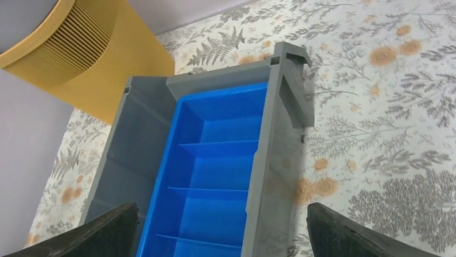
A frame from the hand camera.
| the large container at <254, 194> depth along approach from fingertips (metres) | 0.107 |
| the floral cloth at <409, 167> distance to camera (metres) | 0.413 |
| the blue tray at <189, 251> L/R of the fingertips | left |
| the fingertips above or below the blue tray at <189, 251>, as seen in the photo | above |
